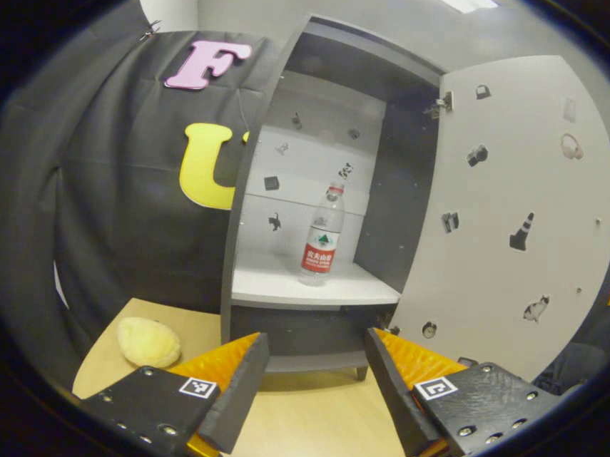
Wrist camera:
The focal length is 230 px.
Relative to the camera, the surface at (261, 194) sits at a depth of 623 millimetres.
Relative to the camera, the surface at (363, 238) sits at a depth of 689 millimetres.
Relative to the camera, the shelved bottle at (320, 237) sits at a depth of 450 millimetres.
Relative to the camera, the surface at (411, 68) sits at a depth of 367 millimetres.
Relative to the camera, the surface at (270, 170) sits at a depth of 617 millimetres.
Relative to the camera, the surface at (252, 198) sits at a depth of 619 millimetres.
